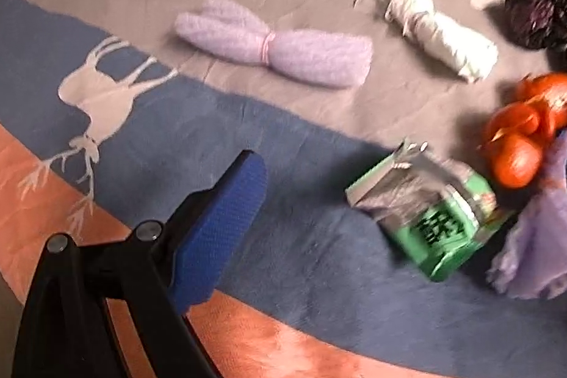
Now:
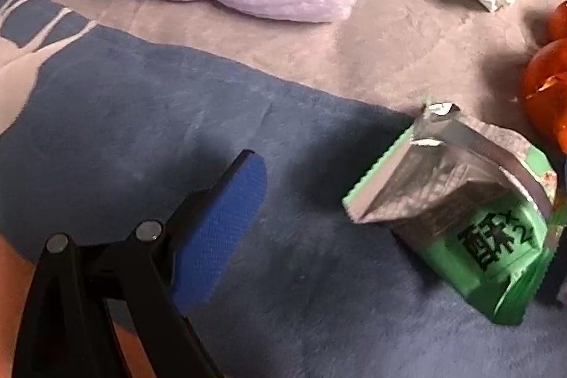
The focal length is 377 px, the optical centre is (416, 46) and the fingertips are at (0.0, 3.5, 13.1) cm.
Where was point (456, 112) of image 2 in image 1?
[427, 149]
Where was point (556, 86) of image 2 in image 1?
[502, 137]
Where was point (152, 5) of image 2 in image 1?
[222, 64]
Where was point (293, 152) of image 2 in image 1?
[318, 169]
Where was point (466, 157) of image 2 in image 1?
[423, 174]
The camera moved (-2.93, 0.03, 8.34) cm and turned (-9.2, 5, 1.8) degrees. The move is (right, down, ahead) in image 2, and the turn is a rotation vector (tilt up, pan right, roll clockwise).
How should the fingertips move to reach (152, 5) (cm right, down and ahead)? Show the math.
Match in image 1: (222, 64)
Lens distortion: too large to triangulate
Depth ≈ 17.4 cm
Right of the camera ≈ -14.9 cm
Down from the camera ≈ -2.3 cm
From the fingertips = (right, down, depth) - fingertips = (-14.9, -2.3, 17.4) - (0.0, 3.5, 13.1) = (-14.9, -5.8, 4.3) cm
Between the fingers? no
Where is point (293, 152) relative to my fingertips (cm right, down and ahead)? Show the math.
Match in image 1: (318, 169)
Lens distortion: too large to triangulate
Depth ≈ 14.5 cm
Right of the camera ≈ -5.1 cm
Down from the camera ≈ 4.4 cm
From the fingertips = (right, down, depth) - fingertips = (-5.1, 4.4, 14.5) - (0.0, 3.5, 13.1) = (-5.1, 0.9, 1.4) cm
Between the fingers? no
